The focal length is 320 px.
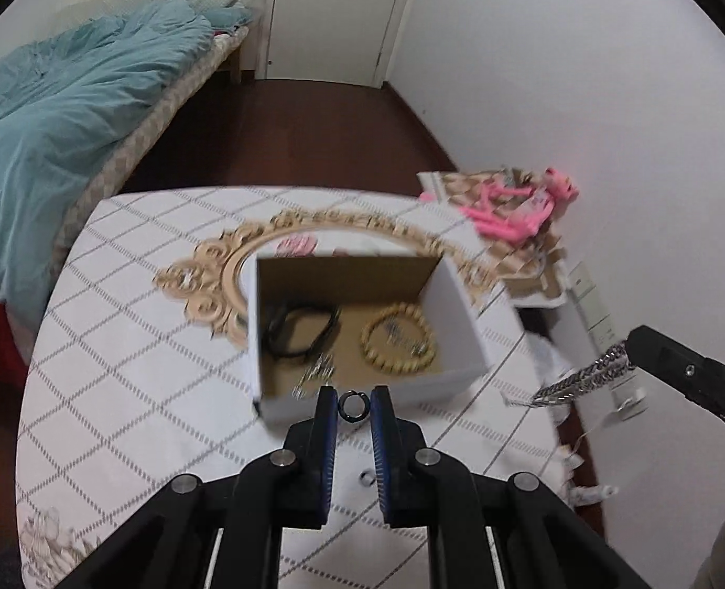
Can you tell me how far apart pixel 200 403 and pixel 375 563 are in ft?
0.635

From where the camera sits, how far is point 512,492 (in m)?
0.063

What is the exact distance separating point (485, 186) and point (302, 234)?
77.0 centimetres

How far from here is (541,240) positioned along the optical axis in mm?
832

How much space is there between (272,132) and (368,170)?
518 mm

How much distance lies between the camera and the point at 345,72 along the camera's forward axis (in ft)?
6.333

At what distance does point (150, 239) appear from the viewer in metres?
0.315

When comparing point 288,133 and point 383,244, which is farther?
point 288,133

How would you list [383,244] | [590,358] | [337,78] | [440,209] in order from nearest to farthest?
[383,244] → [440,209] → [590,358] → [337,78]

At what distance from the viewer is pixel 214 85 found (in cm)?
166.9

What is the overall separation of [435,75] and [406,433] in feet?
5.983

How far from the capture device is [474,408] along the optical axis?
0.934 ft

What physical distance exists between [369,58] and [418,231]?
2155 mm

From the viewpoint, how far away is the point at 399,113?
181.0 cm

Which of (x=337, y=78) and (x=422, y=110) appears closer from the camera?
(x=422, y=110)

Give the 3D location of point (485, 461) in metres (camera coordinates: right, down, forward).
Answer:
(0.116, 0.153, 0.254)

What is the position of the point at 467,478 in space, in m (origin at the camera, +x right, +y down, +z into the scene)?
(0.027, 0.046, 0.068)

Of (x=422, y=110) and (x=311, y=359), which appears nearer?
(x=311, y=359)

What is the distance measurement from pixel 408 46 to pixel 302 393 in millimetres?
2207

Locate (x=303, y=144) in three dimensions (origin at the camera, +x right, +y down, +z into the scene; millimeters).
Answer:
(-262, -680, 1327)

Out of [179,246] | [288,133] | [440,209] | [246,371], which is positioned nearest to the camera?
[246,371]

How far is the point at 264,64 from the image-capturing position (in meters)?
1.742

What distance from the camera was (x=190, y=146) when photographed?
1.179 metres
